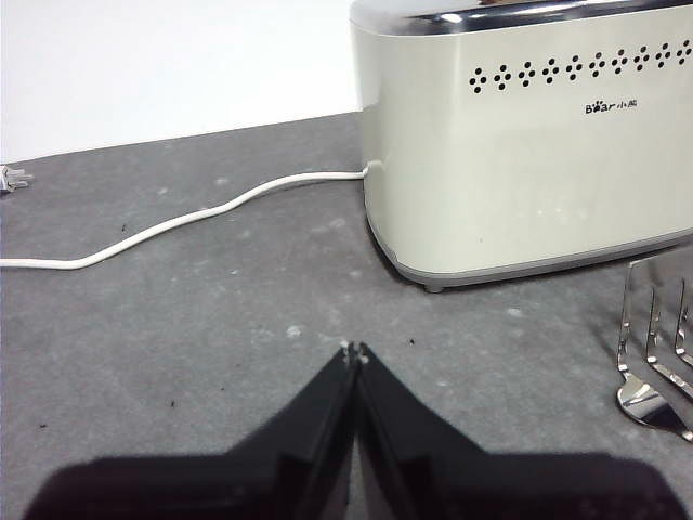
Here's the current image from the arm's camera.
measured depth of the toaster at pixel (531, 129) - 274 mm
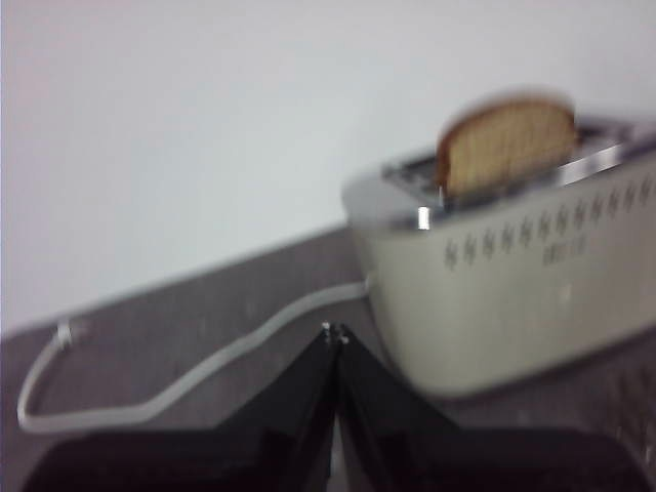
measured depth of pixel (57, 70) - 633 mm
